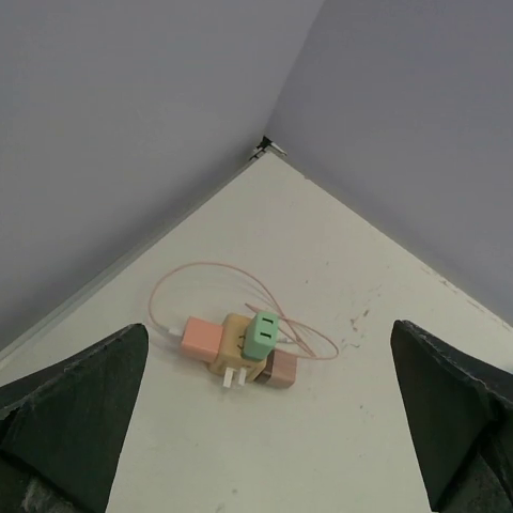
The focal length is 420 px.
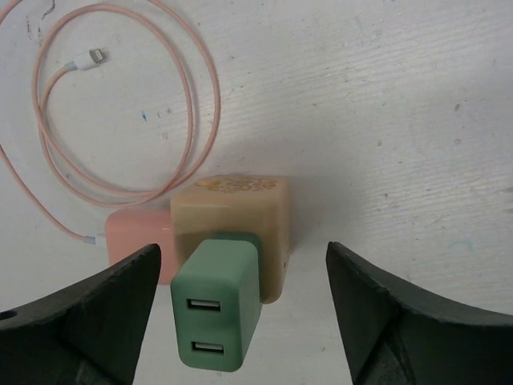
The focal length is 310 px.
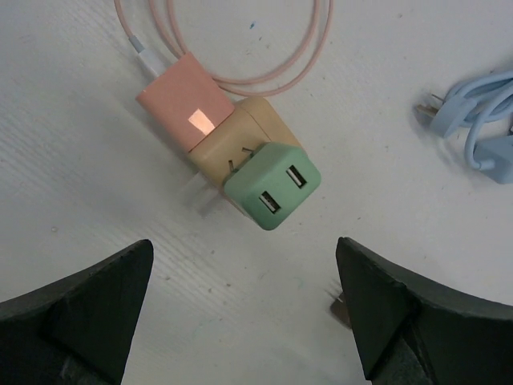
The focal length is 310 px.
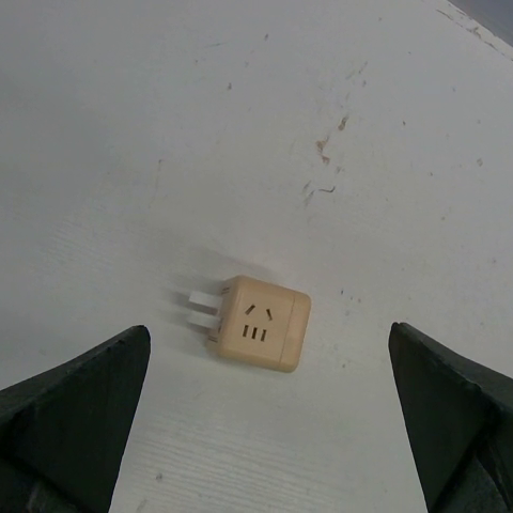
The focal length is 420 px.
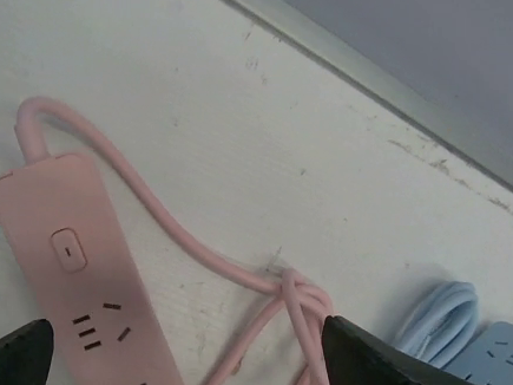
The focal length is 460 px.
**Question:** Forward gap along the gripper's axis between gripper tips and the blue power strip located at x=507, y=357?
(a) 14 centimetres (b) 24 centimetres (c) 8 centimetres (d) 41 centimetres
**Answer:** c

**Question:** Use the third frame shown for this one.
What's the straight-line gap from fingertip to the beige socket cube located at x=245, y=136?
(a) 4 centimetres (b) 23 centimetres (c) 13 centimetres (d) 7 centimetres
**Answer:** d

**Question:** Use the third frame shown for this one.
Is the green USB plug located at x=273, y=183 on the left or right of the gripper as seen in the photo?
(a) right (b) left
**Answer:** a

